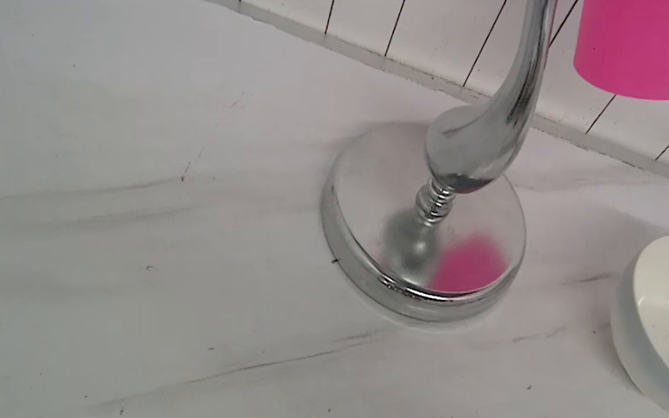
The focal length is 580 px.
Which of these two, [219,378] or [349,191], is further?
[349,191]

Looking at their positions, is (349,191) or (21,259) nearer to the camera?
(21,259)

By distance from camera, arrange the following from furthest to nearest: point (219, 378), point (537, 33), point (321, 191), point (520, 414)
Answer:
1. point (321, 191)
2. point (520, 414)
3. point (219, 378)
4. point (537, 33)

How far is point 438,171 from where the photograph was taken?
350 mm

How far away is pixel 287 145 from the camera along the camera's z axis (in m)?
0.419

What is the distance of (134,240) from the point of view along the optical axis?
0.354 meters

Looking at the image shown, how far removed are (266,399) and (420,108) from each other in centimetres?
25.2

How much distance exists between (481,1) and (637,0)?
200mm

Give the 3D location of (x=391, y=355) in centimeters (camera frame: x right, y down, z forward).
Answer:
(3.7, 8.4, 35.0)

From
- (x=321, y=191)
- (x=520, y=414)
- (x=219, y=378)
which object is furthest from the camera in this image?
(x=321, y=191)

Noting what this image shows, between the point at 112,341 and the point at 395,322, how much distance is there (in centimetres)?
16.3

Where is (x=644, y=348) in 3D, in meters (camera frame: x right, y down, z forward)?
(0.184, 0.078, 0.328)

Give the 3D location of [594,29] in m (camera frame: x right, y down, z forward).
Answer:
(0.139, -0.089, 0.298)

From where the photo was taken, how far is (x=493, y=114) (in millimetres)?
307

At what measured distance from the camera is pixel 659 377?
12.75 inches

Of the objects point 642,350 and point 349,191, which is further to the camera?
point 349,191

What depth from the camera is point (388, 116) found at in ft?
1.493

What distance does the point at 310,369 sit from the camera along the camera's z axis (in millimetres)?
335

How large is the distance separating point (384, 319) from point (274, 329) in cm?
7.0

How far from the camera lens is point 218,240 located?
0.366 m

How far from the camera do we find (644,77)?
0.954ft

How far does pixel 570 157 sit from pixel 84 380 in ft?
1.300
